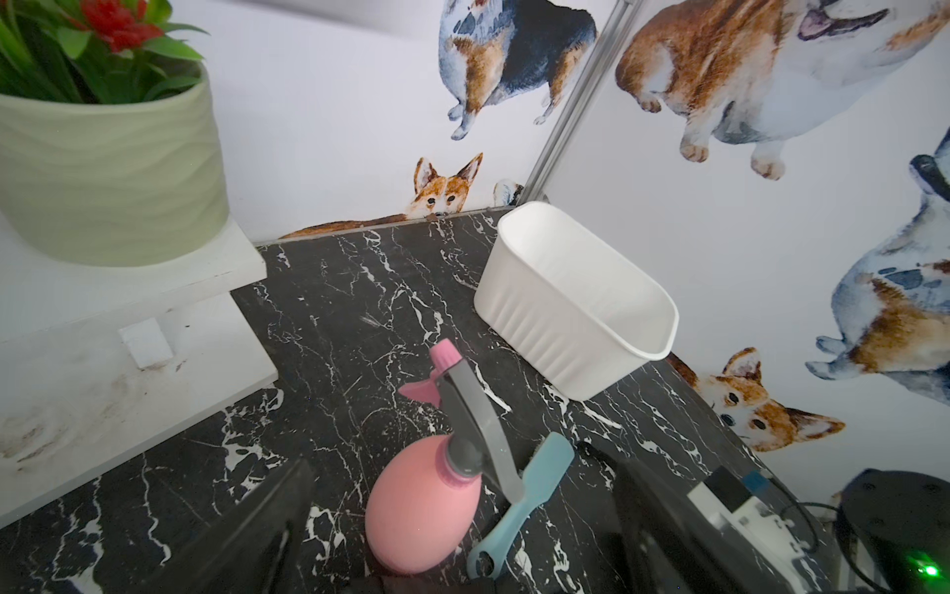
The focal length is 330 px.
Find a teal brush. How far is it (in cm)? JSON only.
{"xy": [542, 475], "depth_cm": 35.1}
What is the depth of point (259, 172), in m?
0.396
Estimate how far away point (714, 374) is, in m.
0.579
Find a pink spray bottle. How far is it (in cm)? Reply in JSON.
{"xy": [427, 489], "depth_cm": 21.2}
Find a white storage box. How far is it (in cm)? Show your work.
Pixel: (585, 316)
Endpoints: (498, 233), (639, 366)
Apparent size = √((639 − 498)² + (366 − 233)²) = 194 px
Actual size ≈ 20.8 cm
Distance from the camera = focal length × actual size ÷ apparent size = 330 × 20.8 ÷ 194 = 35.4 cm
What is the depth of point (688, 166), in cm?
54.8
